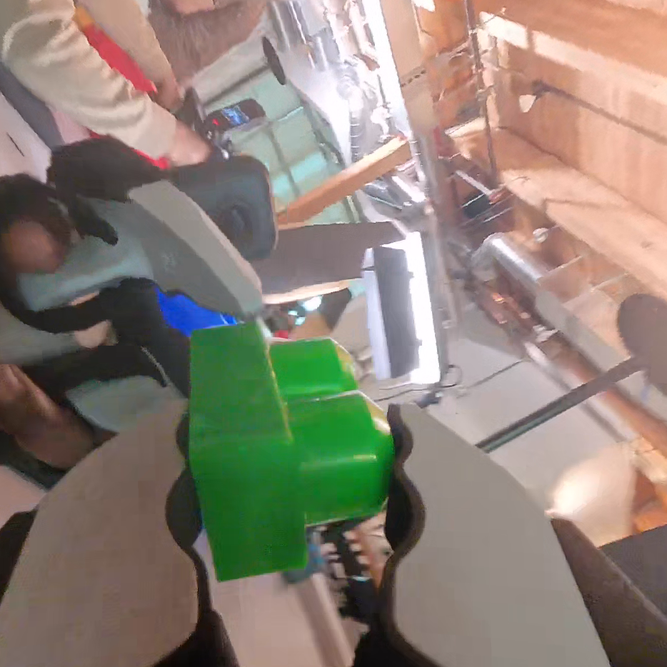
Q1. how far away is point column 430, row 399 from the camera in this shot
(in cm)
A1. Somewhere near 116.2 cm.

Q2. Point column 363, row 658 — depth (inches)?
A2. Approximately 13.1 in.

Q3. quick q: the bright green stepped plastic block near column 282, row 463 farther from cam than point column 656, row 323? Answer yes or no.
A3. No.

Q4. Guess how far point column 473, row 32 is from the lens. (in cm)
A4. About 449.2 cm.

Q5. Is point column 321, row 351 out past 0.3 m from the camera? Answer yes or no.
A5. No.

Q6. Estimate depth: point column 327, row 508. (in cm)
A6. The depth is 11.0 cm.

